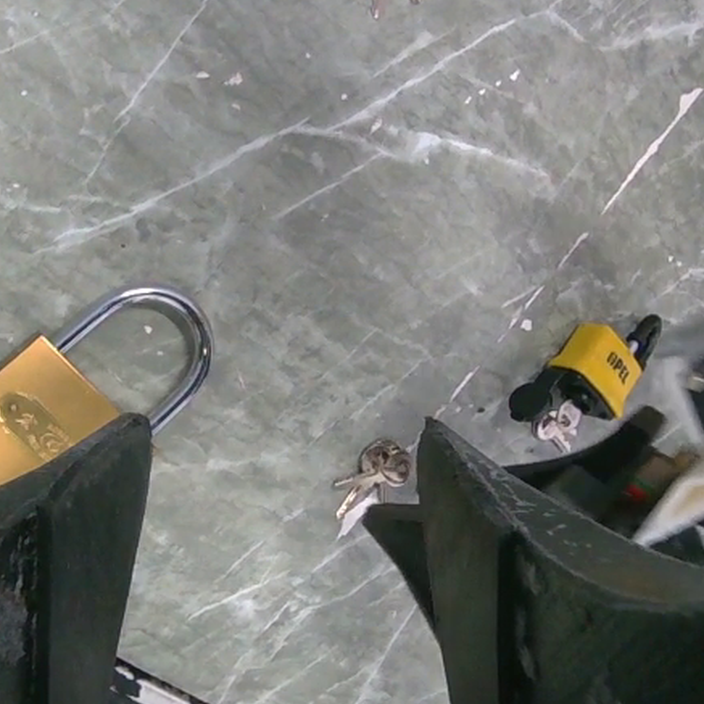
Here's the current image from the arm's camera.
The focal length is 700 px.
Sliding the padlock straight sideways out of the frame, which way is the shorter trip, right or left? left
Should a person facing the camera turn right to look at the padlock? yes
